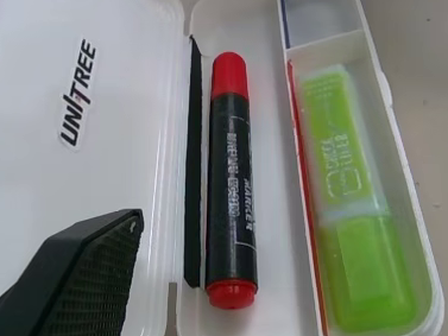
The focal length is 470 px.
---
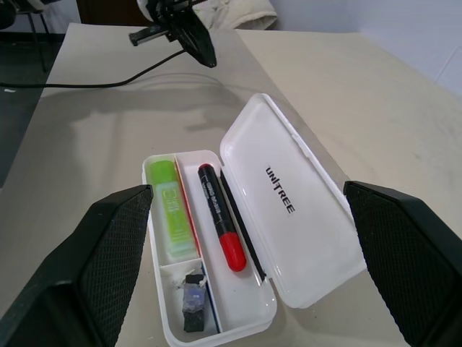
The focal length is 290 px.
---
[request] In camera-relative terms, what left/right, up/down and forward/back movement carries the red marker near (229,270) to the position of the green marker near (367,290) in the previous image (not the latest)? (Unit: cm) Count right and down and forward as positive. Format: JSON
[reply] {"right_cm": 4.5, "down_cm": 0.4, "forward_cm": -1.4}
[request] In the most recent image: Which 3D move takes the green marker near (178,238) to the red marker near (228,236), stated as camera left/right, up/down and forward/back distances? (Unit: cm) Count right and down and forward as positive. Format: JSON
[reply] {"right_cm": 4.6, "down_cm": -0.2, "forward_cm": 0.1}
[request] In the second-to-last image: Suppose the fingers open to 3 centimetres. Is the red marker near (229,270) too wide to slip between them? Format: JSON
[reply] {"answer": false}
